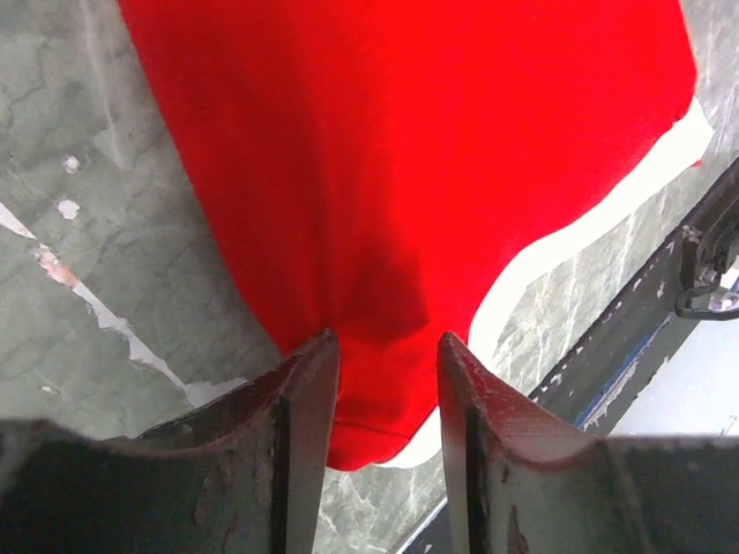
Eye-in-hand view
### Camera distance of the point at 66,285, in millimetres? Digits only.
107

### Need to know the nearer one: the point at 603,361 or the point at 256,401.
point at 256,401

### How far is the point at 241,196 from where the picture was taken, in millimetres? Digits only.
116

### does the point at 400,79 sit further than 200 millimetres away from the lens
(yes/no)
No.

